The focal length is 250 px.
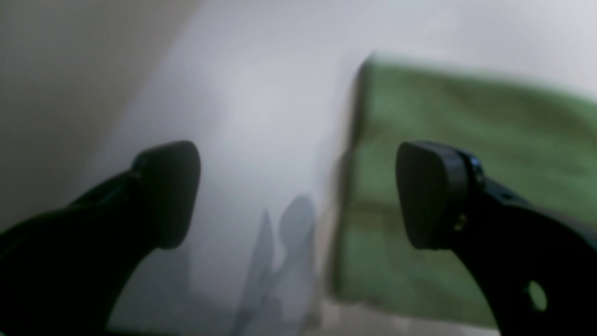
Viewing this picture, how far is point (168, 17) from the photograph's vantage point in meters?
0.23

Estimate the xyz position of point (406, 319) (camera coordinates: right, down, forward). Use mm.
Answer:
(83, 119, 202)

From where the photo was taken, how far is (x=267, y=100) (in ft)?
0.71

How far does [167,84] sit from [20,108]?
137 mm

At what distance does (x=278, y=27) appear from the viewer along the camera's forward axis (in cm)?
22.4

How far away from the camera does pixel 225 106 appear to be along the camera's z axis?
0.22 m

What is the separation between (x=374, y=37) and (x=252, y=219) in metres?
0.19

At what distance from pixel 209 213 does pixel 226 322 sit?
8.8 centimetres

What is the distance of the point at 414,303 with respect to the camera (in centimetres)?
20.2

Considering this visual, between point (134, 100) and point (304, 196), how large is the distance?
0.17m

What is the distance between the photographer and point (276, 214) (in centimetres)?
21.0

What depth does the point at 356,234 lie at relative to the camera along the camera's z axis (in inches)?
8.20

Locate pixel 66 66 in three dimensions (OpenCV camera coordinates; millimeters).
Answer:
(-215, -94, 225)

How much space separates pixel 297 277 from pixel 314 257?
0.069ft

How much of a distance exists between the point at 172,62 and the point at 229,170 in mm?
110

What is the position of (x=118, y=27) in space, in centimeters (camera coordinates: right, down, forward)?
(-16.8, -13.0, 22.7)

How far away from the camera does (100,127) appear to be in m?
0.22

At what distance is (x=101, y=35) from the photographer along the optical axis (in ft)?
0.74
